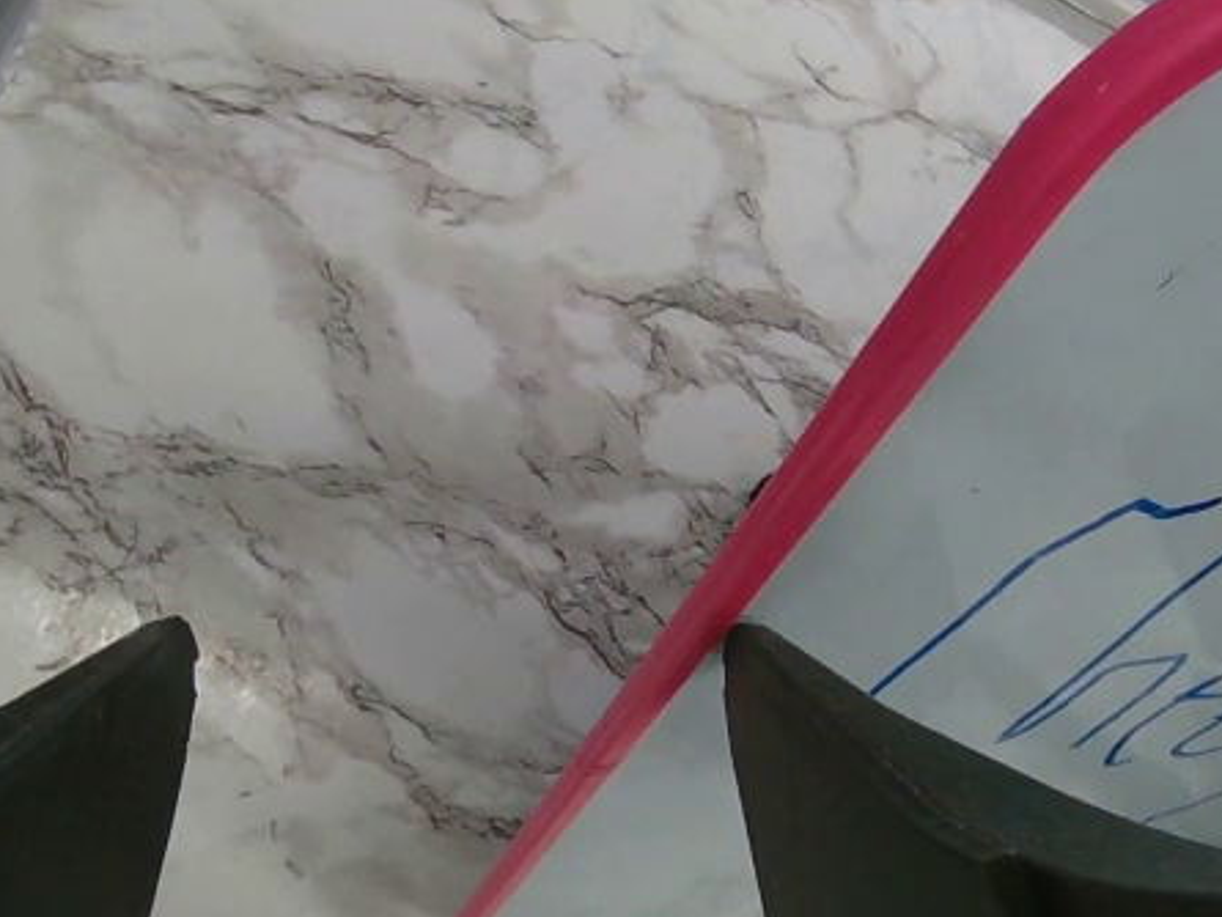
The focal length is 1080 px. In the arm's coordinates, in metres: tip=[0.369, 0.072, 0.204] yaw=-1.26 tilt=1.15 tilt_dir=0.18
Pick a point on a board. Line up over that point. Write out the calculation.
Board: pixel (1066, 520)
Spot straight below the gripper: (308, 730)
Error right in the picture ≈ 0.070 m
Error up in the picture ≈ 0.014 m
Picture right, in the arm's axes = (cos(yaw), sin(yaw)) = (cos(-1.26), sin(-1.26)) = (0.306, -0.952)
Picture up, in the arm's axes = (-sin(yaw), cos(yaw)) = (0.952, 0.306)
Move = error right × picture right + error up × picture up = 0.070 × (0.306, -0.952) + 0.014 × (0.952, 0.306) = (0.035, -0.062) m
Target = tip + move = (0.369, 0.072) + (0.035, -0.062) = (0.404, 0.010) m
Distance to move = √(0.035² + (-0.062)²) = 0.071 m
Lined up before moving (within 0.02 m)? 0.071 ≥ 0.02, so no
